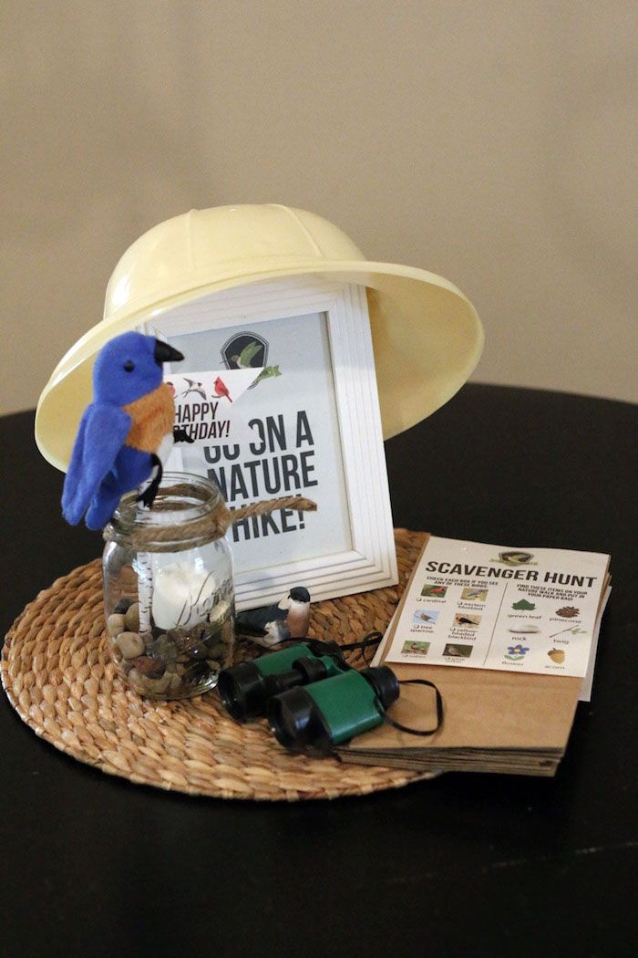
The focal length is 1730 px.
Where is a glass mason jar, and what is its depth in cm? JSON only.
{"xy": [169, 589], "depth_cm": 102.4}
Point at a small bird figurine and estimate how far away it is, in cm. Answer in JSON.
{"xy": [121, 430], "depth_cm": 98.6}
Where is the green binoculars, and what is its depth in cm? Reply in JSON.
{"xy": [309, 693], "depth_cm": 97.9}
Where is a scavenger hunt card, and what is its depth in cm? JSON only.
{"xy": [500, 608], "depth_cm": 110.2}
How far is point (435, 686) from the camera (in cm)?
100.8
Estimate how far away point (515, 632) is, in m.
1.073
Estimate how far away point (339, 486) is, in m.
1.181
